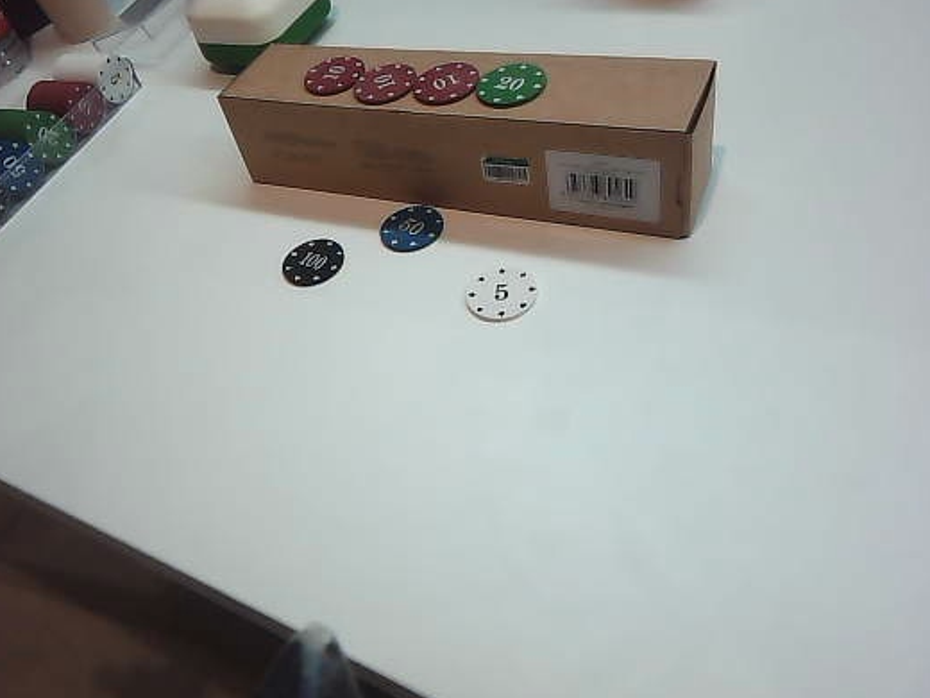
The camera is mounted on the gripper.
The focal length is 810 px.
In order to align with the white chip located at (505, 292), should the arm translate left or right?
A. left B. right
B
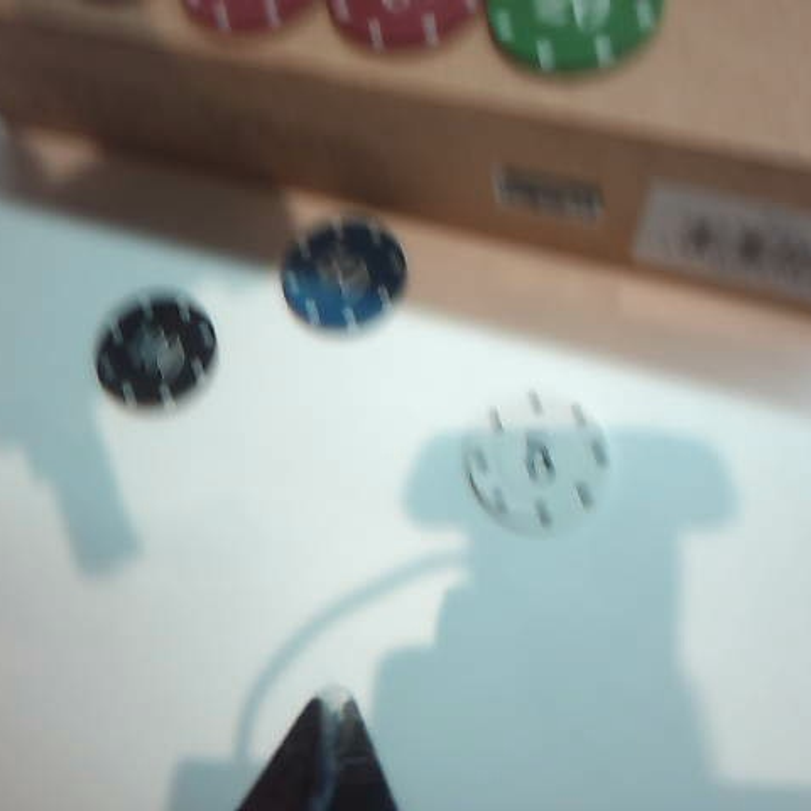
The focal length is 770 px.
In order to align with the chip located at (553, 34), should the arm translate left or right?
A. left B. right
B
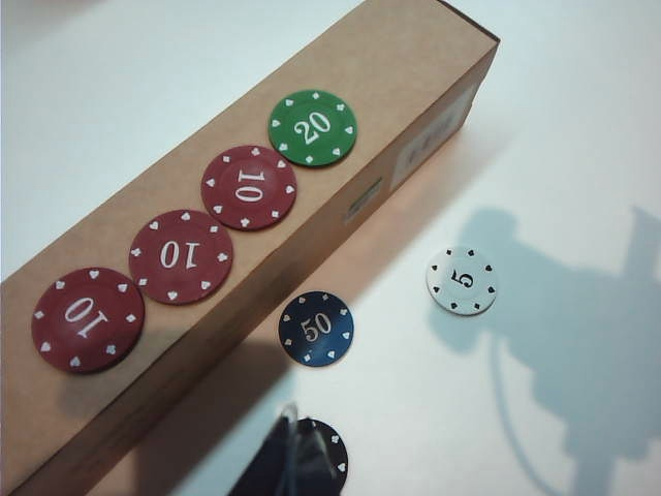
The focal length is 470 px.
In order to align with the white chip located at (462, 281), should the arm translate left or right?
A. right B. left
A
